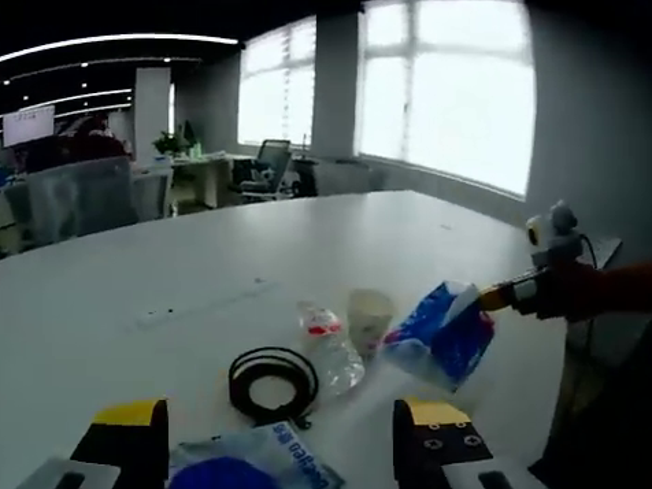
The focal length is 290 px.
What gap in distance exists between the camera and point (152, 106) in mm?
4321

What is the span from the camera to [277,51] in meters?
3.448

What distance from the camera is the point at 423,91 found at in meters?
2.294

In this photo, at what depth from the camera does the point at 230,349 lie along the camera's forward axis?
388mm

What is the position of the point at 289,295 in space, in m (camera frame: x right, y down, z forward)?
(-0.068, 0.095, 0.531)

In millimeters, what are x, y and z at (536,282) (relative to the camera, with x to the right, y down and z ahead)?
(247, 39, 269)

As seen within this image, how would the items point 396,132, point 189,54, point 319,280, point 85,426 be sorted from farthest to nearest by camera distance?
point 189,54
point 396,132
point 319,280
point 85,426

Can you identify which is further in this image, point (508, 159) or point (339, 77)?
point (339, 77)

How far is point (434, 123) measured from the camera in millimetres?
2329

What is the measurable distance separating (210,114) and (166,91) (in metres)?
1.063

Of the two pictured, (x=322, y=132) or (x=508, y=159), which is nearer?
(x=508, y=159)

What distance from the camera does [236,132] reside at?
4.563m

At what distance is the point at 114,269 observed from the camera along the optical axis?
1.863 ft

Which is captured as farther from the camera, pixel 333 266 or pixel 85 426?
pixel 333 266

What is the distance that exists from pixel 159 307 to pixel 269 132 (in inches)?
155.76

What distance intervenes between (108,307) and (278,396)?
388mm

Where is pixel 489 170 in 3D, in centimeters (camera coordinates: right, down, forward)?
(135.7, -62.3, 206.0)

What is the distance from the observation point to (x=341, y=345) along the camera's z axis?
0.398m

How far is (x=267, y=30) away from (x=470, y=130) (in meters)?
3.347

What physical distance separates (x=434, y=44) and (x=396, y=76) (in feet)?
1.769

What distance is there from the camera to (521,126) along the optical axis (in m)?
1.747

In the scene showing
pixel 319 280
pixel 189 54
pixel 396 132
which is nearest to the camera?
pixel 319 280

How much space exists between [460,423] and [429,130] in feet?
8.932
